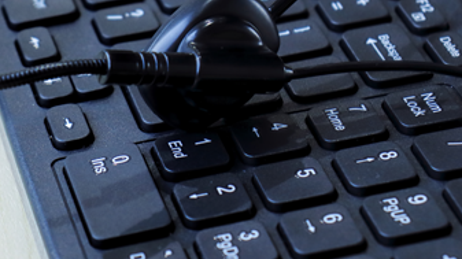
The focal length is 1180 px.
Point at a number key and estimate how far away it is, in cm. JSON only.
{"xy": [374, 169], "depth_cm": 24.5}
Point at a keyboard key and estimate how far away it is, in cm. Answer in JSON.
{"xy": [115, 196], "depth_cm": 24.3}
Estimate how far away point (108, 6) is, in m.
0.287
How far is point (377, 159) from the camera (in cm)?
24.7
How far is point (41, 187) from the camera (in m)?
0.246
